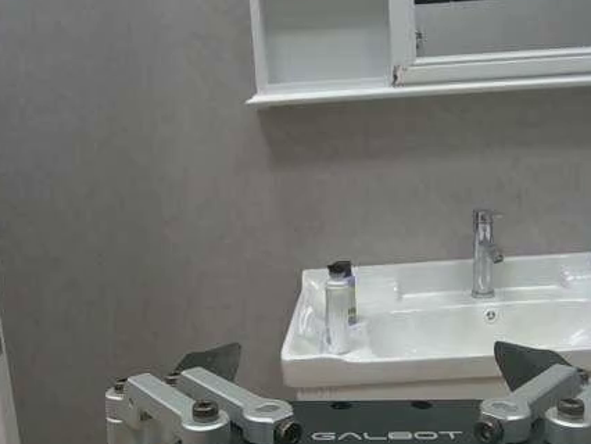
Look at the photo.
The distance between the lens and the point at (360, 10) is 1.17 metres.
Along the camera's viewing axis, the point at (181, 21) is 1.22 metres out.
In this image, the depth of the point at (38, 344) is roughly 1.36 metres.
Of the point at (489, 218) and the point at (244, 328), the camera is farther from the point at (244, 328).
